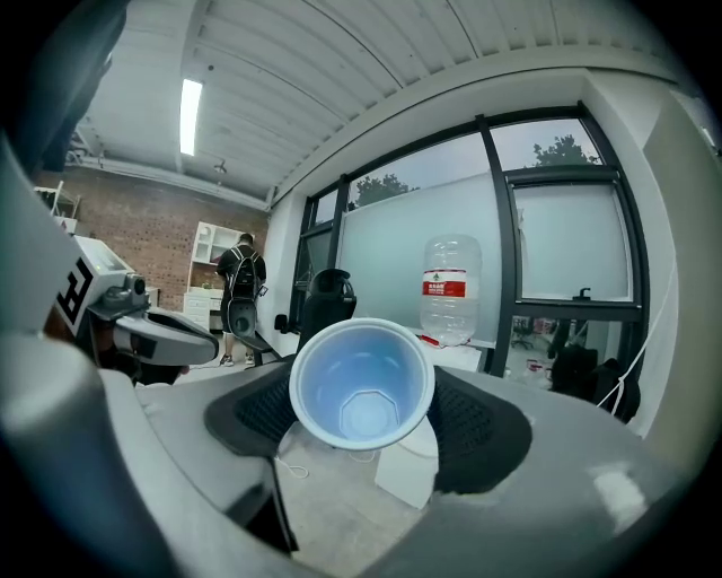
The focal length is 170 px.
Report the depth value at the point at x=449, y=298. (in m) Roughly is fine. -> ~0.6 m
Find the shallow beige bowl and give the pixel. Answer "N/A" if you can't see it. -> N/A
